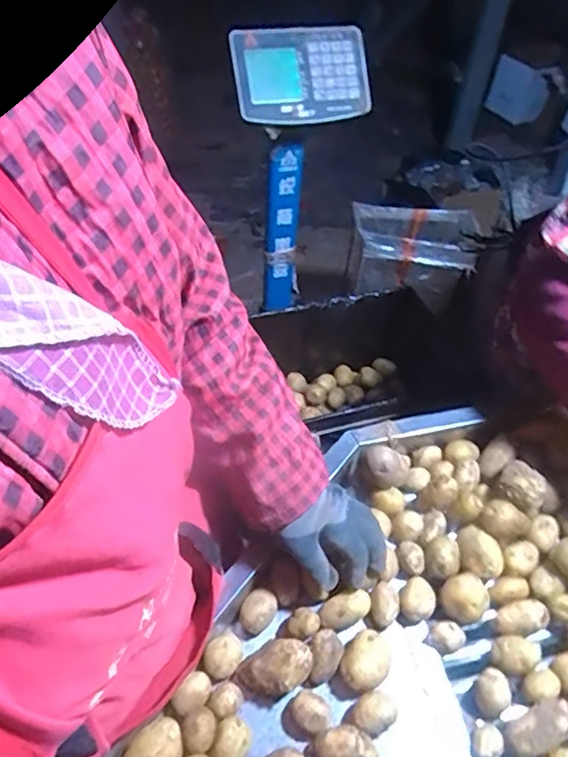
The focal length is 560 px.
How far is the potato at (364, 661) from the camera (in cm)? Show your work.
Edge pixels: (364, 629), (364, 692)
Real size: about 6.4 cm
Size in pixels = 692 - 629 = 63 px
Distance = focal length * real size / size in pixels = 560 * 6.4 / 63 = 56.9 cm
